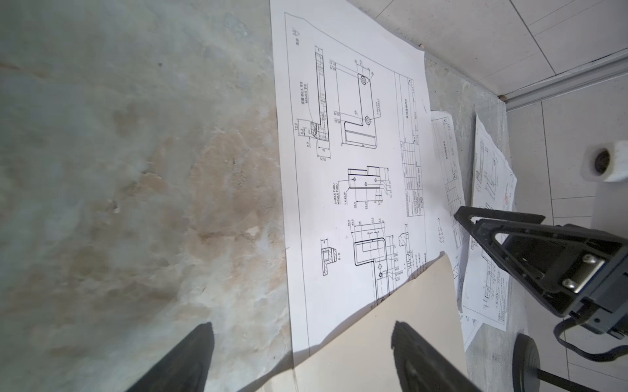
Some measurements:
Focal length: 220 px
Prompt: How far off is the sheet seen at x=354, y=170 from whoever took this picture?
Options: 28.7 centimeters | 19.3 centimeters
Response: 19.3 centimeters

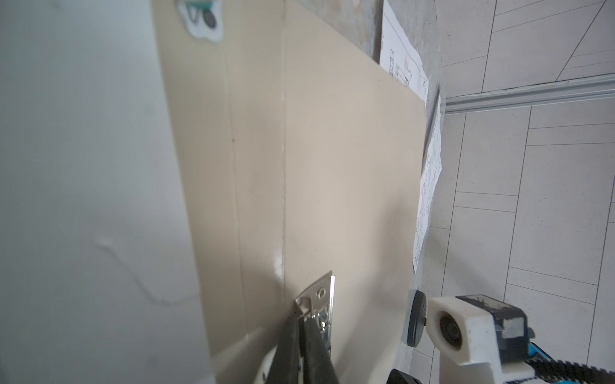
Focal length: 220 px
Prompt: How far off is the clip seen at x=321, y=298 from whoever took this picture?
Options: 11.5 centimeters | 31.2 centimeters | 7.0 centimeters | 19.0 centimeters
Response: 11.5 centimeters

